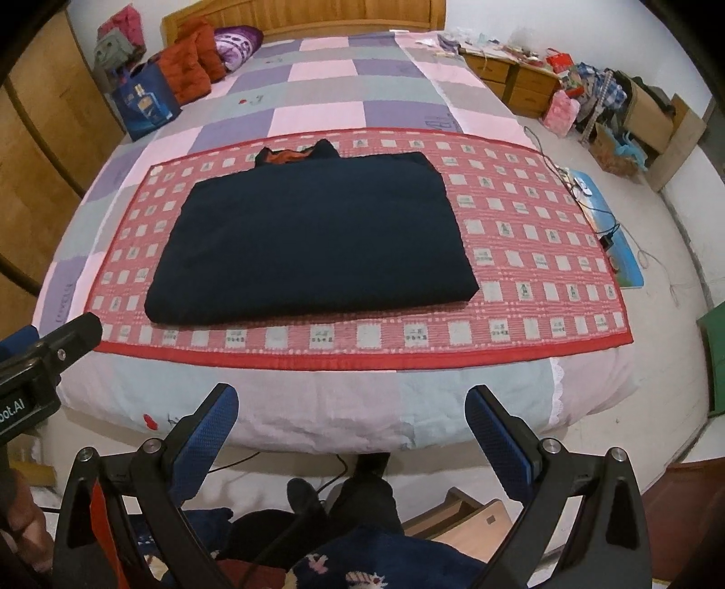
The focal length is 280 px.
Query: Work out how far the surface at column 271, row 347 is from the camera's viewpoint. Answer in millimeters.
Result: ~467 millimeters
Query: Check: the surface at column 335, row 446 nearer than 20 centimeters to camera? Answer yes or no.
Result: no
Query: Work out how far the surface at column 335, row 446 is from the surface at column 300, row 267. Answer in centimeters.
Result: ~32.0 centimeters
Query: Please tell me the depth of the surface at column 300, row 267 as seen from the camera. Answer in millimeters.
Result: ~479 millimeters
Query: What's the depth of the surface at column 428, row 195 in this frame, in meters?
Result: ~0.524 meters
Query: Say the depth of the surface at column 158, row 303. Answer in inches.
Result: ~18.0 inches
